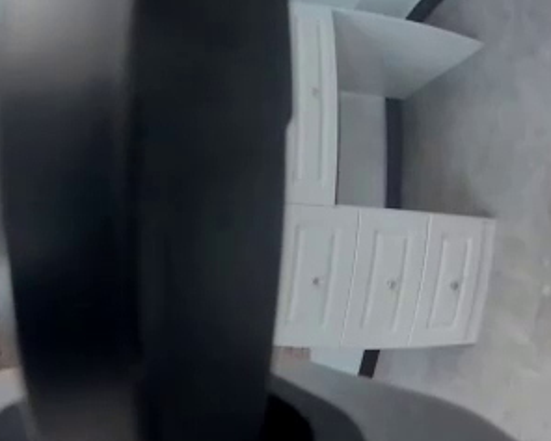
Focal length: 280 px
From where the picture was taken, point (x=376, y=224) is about 806 mm away.
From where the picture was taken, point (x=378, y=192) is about 1477 mm away.
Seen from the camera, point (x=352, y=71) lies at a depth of 1177 mm.
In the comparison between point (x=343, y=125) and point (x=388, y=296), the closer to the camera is point (x=388, y=296).
